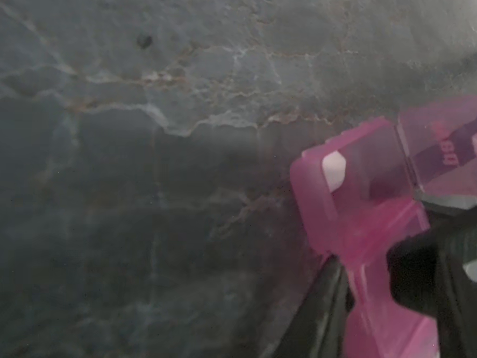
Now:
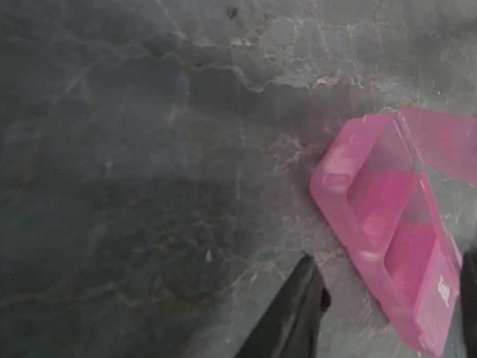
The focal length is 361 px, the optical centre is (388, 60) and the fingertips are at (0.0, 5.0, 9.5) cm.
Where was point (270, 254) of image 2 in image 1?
[208, 353]
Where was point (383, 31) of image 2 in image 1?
[351, 60]
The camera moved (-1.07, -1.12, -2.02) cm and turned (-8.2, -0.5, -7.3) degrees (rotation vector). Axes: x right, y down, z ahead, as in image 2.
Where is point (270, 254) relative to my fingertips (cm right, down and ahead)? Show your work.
Match in image 1: (208, 353)
Lens distortion: small
Without the rotation = (208, 353) rotated by (8.2, 0.5, 7.3) degrees = (199, 253)
Shift in x = 199 - 270 = -71 px
Pixels from centre = 199 - 388 = -189 px
Depth = (focal length * move right - pixels from centre * move ahead) / shift = (361 * (-1.07) - (-189) * (-2.02)) / (-71) = (-386.27 - 381.78) / (-71) = -768.05 / (-71) = 10.8 cm
Right of the camera ~ -3.5 cm
Down from the camera ~ 5.4 cm
Offset = (right, down, depth) - fingertips = (-3.5, 5.4, 10.8) - (0.0, 5.0, 9.5) = (-3.5, 0.4, 1.3) cm
Would the fingertips close on that exact spot? maybe
